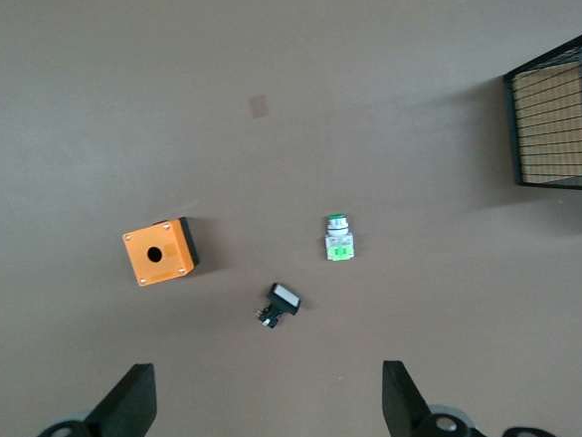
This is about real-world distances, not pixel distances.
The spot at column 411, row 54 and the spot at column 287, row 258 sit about 33.9 cm from each other.
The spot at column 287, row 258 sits 58.2 cm from the camera.
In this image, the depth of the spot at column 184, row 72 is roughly 55.4 cm.
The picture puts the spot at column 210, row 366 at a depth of 61.3 cm.
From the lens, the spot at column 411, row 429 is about 11.2 cm away.
